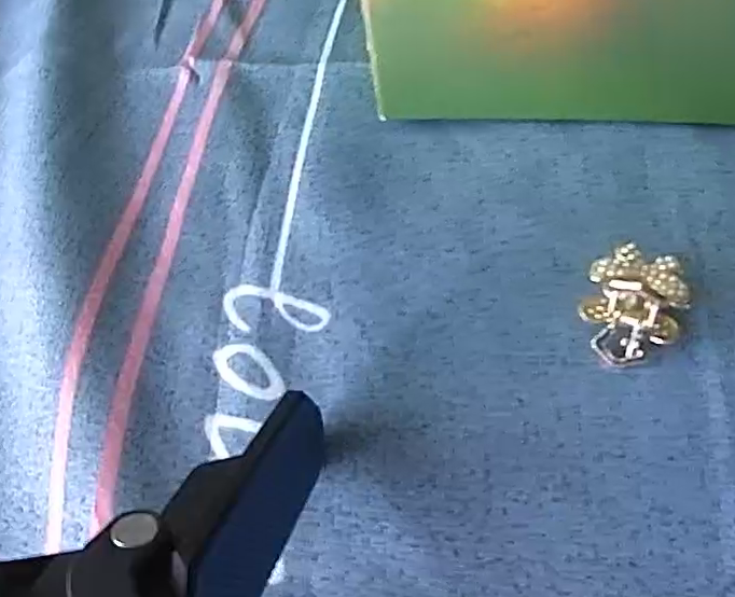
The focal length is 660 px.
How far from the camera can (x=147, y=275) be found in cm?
15.7

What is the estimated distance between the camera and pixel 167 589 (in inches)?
2.94

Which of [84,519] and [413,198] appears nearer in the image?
[84,519]

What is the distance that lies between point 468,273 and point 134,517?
8.9 centimetres

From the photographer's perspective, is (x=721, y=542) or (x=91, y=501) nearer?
(x=721, y=542)

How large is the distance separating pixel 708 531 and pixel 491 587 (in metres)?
0.042

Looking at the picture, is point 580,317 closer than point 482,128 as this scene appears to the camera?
Yes

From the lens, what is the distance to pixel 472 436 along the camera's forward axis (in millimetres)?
126

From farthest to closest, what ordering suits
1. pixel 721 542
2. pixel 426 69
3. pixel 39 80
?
pixel 39 80 > pixel 426 69 > pixel 721 542

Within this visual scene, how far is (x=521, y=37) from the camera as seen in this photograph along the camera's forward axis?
0.136 meters

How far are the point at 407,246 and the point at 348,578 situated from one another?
73mm

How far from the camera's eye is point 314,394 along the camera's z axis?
136mm

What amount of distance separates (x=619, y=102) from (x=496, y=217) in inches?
1.69

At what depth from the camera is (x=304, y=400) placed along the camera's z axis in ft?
0.388

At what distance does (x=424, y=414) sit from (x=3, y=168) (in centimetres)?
15.3

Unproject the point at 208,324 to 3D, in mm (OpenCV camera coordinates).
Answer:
(-36, 6, 148)

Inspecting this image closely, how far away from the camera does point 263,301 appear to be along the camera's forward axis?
0.148m

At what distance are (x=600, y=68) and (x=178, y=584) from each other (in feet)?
0.442

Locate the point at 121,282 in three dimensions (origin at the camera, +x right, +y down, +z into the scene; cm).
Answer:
(-6.1, -0.2, 15.7)

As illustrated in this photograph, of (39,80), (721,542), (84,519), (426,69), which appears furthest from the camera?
(39,80)

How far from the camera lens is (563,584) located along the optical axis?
0.109m

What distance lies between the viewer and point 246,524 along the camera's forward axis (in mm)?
90

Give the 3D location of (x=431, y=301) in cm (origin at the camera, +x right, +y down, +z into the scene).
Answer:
(1.4, 0.1, 14.2)
